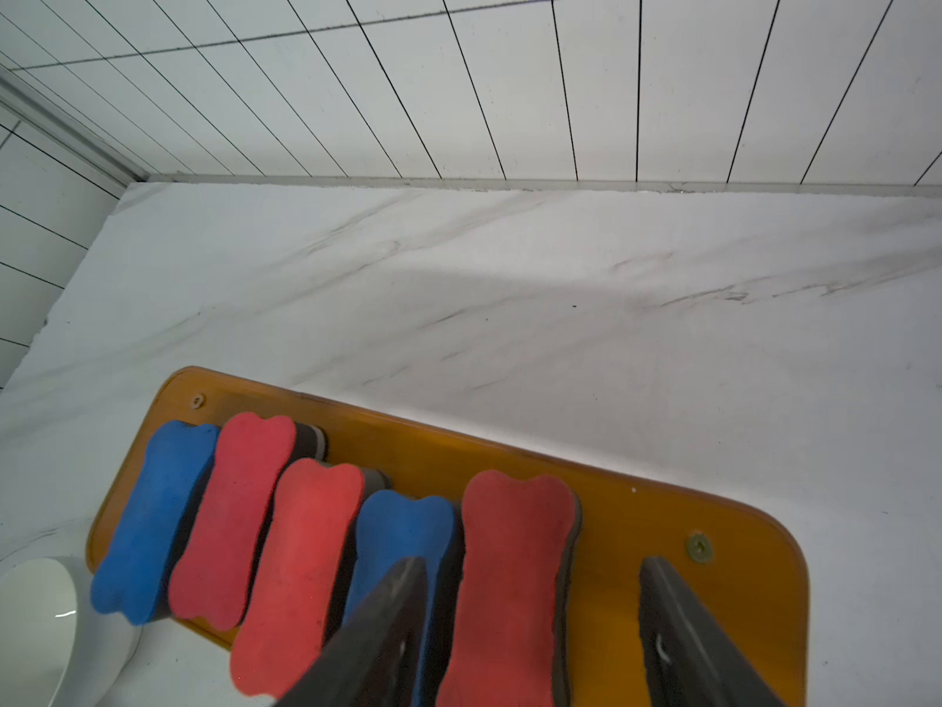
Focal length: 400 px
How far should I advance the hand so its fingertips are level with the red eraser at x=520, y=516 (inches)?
The forward distance from the fingertips along the approach axis to the red eraser at x=520, y=516 is 1in.
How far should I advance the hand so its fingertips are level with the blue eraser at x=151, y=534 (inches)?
The forward distance from the fingertips along the approach axis to the blue eraser at x=151, y=534 is 2in.
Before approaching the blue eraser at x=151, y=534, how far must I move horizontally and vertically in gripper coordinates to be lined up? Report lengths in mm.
The alignment correction needed for the blue eraser at x=151, y=534 in the gripper's own frame is 153mm to the left and 43mm down.
